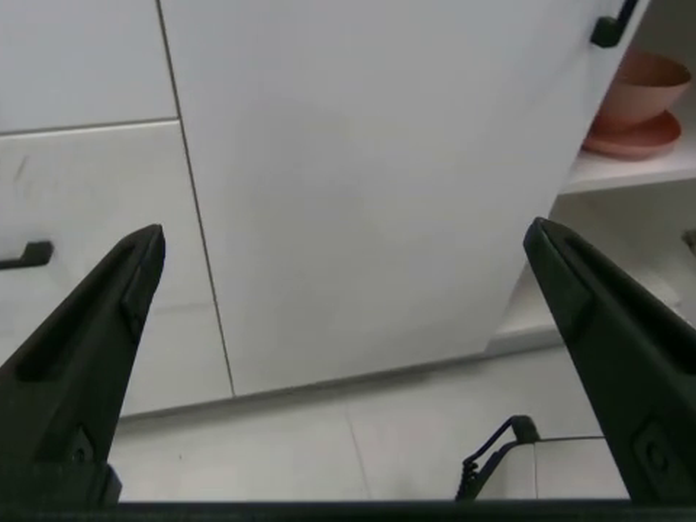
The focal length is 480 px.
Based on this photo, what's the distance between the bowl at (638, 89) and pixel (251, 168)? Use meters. About 0.471 meters.
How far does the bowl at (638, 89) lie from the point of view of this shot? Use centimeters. Close to 57.4 centimeters.
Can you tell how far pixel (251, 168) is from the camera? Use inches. Roughly 15.5 inches from the viewpoint.
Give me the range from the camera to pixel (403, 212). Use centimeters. I'd say 48.0 centimeters.
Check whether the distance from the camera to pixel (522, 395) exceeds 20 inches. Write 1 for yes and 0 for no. 1
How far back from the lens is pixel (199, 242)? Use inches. Approximately 17.1 inches.
